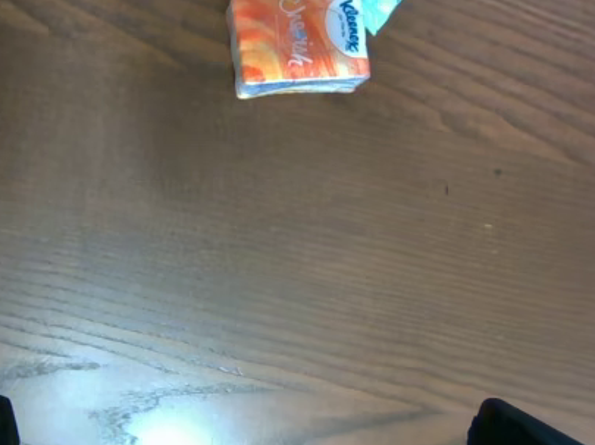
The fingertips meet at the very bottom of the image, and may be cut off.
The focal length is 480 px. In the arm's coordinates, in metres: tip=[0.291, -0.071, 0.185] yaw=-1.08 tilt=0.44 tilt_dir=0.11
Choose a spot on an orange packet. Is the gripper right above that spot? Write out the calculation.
Orange packet: pixel (297, 30)
Spot straight below the gripper: (182, 295)
Offset right in the image ≈ 0.057 m
Offset up in the image ≈ 0.145 m
Image right, in the arm's axes = (cos(yaw), sin(yaw)) = (cos(-1.08), sin(-1.08)) = (0.471, -0.882)
Image up, in the arm's axes = (-sin(yaw), cos(yaw)) = (0.882, 0.471)
Move = offset right · image right + offset up · image up = 0.057 · (0.471, -0.882) + 0.145 · (0.882, 0.471) = (0.155, 0.018) m
Target = tip + move = (0.291, -0.071) + (0.155, 0.018) = (0.446, -0.053) m
Distance to move = √(0.155² + 0.018²) = 0.156 m
Lined up (within 0.02 m)? 0.156 ≥ 0.02, so no
